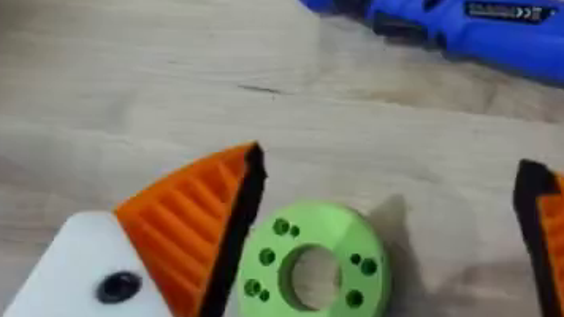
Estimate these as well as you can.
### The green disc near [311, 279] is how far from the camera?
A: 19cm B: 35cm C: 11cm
B

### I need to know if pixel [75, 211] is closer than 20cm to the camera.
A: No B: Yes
A

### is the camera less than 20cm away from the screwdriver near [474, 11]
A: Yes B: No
B

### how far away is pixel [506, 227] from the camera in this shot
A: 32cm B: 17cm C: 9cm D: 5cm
A

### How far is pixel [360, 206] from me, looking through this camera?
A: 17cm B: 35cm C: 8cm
B

